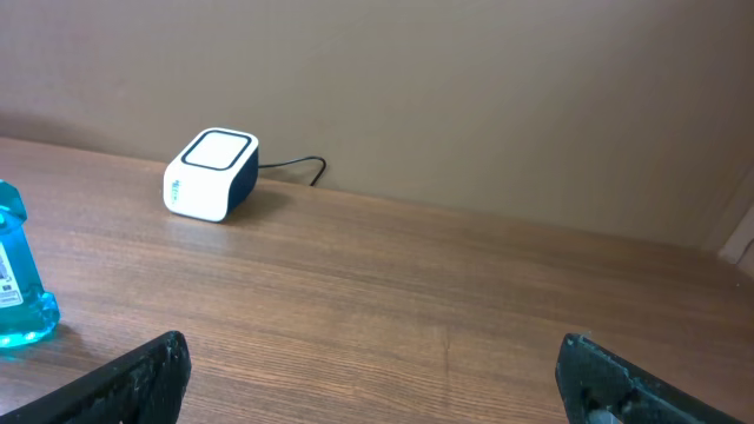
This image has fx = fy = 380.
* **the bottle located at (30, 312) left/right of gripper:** Left
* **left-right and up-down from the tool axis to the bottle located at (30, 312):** Left: 0.259 m / down: 0.117 m
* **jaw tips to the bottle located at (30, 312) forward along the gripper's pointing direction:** 0.153 m
